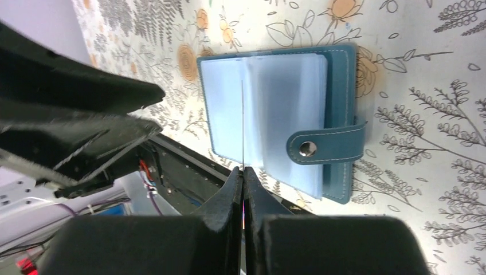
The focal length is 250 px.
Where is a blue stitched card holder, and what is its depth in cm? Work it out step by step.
Position in the image: (287, 88)
Edges: (277, 50), (290, 185)
Span in the image = √((290 − 277)² + (185 − 50)²) = 136 px
True span ≈ 9.7 cm
Distance = focal length × true span / span in the image = 250 × 9.7 / 136 = 17.8 cm
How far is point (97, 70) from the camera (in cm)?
18.9
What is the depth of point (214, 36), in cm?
22.3
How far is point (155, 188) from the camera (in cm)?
53.3
